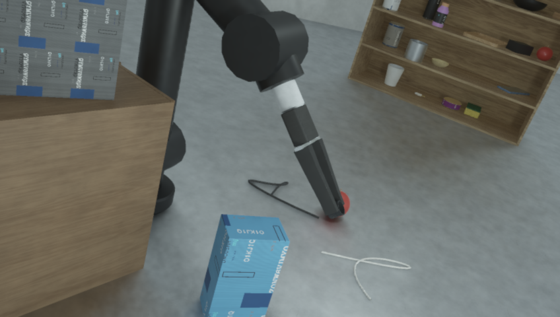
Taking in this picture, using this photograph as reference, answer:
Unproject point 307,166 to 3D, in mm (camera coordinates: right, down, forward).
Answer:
(46, 14, 859)

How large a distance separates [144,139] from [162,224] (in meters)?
0.317

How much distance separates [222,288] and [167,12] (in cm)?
47.7

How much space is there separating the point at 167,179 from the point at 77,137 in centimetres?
45.5

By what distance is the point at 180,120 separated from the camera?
1495 mm

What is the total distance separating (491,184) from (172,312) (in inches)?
48.98

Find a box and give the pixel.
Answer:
(244, 266)

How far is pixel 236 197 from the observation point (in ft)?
3.920

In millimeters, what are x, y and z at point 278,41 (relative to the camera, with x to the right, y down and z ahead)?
(-3, -182, 801)

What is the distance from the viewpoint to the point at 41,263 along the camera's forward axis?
2.382ft

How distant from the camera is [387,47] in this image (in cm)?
241.1

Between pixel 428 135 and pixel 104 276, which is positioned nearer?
pixel 104 276

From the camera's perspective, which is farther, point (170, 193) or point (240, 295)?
point (170, 193)

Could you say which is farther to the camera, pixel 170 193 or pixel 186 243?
pixel 170 193

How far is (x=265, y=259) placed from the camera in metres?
0.786

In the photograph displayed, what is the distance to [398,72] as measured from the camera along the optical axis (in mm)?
2428

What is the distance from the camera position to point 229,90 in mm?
1838

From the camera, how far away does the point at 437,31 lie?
243.1cm
